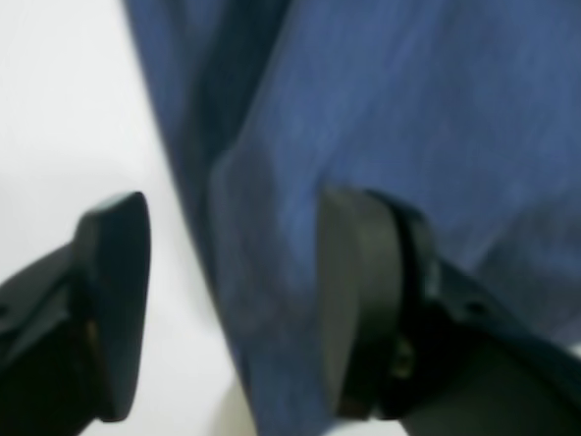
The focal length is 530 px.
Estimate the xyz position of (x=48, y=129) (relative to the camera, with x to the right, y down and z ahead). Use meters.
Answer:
(-0.096, -0.035, 0.207)

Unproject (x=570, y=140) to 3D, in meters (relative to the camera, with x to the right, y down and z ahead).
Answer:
(0.098, -0.027, 0.198)

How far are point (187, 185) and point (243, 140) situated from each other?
0.094 ft

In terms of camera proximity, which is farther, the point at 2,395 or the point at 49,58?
the point at 49,58

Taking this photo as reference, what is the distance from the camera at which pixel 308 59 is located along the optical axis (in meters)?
0.19

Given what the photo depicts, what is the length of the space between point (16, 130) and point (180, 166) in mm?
69

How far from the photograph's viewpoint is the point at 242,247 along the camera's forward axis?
0.652 ft

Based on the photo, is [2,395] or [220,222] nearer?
[2,395]

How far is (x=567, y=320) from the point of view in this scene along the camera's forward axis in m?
0.21

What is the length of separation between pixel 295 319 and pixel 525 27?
5.09 inches

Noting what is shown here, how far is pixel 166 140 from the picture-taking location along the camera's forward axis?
0.20 metres

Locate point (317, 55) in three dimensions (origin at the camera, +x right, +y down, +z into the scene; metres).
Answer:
(0.009, -0.055, 0.189)

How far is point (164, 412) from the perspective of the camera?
0.21 metres

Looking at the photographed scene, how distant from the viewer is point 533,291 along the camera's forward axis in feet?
0.68

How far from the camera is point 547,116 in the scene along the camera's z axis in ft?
0.64

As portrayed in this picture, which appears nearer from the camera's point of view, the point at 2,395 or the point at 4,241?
the point at 2,395

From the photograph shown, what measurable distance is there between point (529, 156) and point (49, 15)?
0.607ft

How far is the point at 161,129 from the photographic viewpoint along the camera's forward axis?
0.665 ft

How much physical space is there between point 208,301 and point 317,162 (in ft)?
0.23

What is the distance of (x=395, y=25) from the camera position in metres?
0.19

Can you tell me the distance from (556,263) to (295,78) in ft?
0.39
